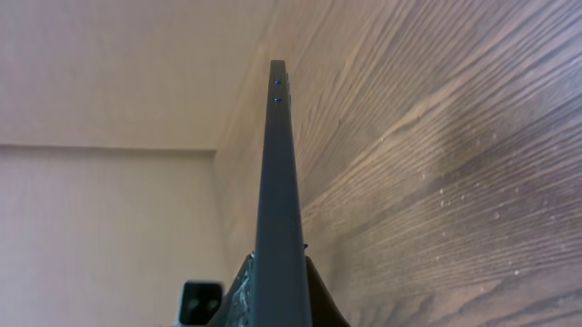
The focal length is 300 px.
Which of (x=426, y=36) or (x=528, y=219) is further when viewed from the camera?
(x=426, y=36)

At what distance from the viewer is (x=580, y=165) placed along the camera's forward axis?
183 millimetres

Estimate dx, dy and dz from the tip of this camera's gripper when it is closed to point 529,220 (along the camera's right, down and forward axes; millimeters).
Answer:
(171, 6, 112)

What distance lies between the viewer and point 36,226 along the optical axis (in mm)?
721

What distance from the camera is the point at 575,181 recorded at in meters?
0.185

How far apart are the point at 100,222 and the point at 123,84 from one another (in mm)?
389

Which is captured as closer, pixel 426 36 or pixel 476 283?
pixel 476 283

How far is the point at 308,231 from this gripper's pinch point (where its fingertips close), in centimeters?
38.3

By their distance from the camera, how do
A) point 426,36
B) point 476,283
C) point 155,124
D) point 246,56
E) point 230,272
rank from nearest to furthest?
point 476,283 → point 426,36 → point 246,56 → point 155,124 → point 230,272

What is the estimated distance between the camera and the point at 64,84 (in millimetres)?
602

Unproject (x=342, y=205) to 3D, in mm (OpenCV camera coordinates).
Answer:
(72, 58, 392)

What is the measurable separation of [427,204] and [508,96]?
0.371 feet

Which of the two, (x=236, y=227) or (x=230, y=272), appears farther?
(x=230, y=272)

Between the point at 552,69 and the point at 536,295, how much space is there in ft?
0.509

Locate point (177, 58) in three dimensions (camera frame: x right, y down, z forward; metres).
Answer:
(-0.232, -0.218, 0.617)

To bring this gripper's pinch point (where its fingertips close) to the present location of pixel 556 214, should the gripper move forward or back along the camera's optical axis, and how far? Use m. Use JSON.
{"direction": "forward", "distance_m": 0.099}

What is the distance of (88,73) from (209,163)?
0.478m

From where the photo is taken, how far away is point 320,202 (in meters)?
0.438

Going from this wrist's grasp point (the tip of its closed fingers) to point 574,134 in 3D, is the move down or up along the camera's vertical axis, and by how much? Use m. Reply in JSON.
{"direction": "up", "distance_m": 0.052}

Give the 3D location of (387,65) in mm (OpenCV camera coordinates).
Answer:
(108, -105, 318)

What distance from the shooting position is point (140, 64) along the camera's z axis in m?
0.607

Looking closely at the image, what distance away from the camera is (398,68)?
306mm

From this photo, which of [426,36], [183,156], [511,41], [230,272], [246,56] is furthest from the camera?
[183,156]

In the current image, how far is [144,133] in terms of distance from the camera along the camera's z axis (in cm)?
79.5

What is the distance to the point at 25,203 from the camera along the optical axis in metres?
0.729

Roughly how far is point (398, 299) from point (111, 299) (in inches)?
27.91

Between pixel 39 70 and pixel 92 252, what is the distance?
1.468 ft
